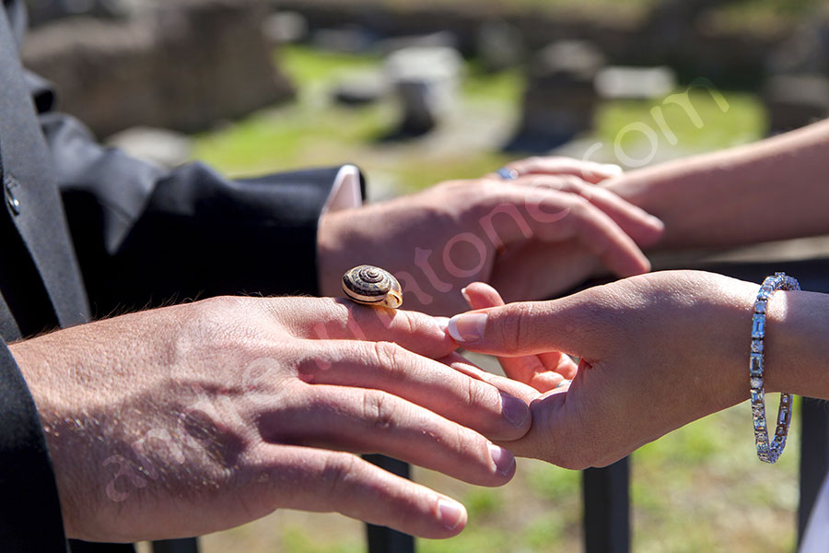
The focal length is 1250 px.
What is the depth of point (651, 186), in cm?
63.2
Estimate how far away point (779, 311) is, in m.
0.45
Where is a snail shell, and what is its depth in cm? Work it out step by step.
Location: (372, 287)
Edge pixels: (343, 277), (402, 296)
Span in the image = sqrt((402 - 343)**2 + (296 - 277)**2) = 62 px
Actual span ~ 2.4 cm
Depth = focal length * actual span / span in the image = 1250 * 2.4 / 62 = 48.4 cm
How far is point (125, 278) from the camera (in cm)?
60.5
